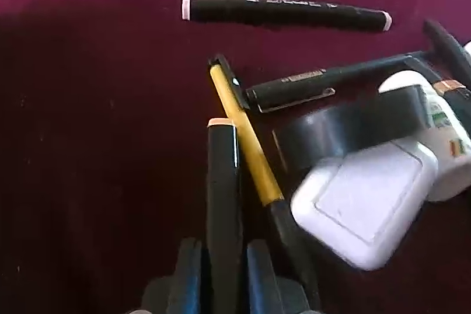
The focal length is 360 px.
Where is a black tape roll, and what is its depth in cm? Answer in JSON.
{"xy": [344, 129], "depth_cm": 10.9}
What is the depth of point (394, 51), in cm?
21.3
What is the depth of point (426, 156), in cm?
10.9
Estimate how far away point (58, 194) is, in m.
0.144
